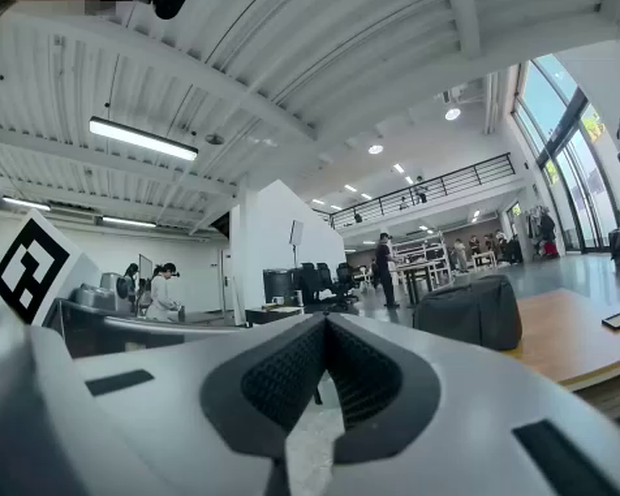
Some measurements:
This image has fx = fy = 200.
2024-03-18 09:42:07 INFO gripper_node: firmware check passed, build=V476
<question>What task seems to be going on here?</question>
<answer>No clear task is under way; the gripper is just facing out across a large room with nothing in its grasp.</answer>
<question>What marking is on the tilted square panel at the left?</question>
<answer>A black and white blocky marker pattern</answer>
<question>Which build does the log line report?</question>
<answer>V476</answer>
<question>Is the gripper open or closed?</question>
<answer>Closed or nearly closed</answer>
<question>Compute the depth of the bag located at column 468, row 313 in camera coordinates. [feet] Tell me briefly.</question>
<answer>Depth: 2.2 feet.</answer>
<question>What's the camera depth reading for pixel column 219, row 61 in feet? Tell me briefly.</question>
<answer>4.0 feet.</answer>
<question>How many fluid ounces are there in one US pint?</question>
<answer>There are 16 US fluid ounces in one US pint.</answer>
